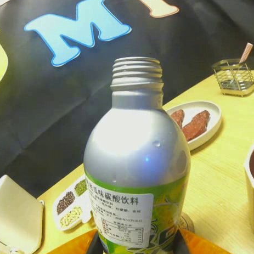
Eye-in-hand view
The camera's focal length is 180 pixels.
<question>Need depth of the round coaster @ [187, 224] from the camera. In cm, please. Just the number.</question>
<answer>17.8</answer>
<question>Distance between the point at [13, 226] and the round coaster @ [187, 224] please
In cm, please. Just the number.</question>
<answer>30.6</answer>
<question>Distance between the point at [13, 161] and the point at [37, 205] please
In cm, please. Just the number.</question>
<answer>24.8</answer>
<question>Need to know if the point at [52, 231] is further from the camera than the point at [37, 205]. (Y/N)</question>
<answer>N.</answer>
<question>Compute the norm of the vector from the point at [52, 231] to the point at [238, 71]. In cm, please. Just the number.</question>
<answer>64.2</answer>
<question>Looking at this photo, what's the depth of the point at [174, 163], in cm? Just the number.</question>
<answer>7.9</answer>
